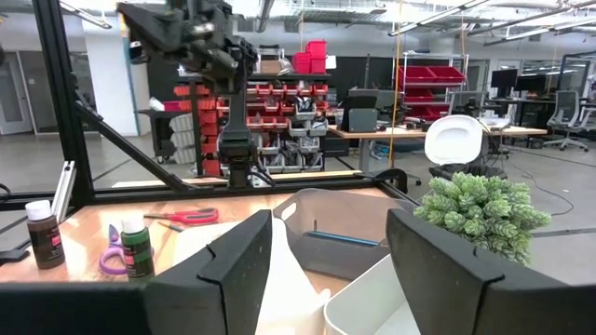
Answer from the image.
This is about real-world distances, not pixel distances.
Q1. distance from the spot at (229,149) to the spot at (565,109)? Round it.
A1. 639 centimetres

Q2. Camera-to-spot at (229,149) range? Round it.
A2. It's 72 centimetres away.

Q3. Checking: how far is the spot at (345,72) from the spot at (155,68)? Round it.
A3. I get 278 centimetres.

